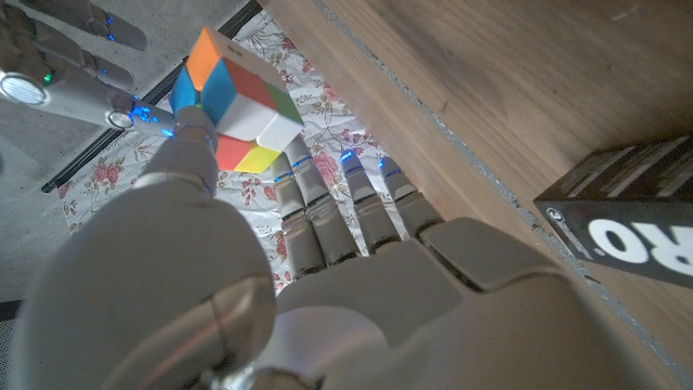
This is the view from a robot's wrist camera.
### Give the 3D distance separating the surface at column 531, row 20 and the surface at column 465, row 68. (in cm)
Estimated: 6.0 centimetres.

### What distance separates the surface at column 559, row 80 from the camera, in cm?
Estimated at 13.2 centimetres.

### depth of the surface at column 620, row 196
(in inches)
It's roughly 3.9 inches from the lens.

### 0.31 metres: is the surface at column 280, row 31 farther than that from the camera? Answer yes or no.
yes

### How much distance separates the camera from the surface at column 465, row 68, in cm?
The camera is 18.4 centimetres from the surface at column 465, row 68.

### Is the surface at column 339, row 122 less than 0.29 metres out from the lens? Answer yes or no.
no

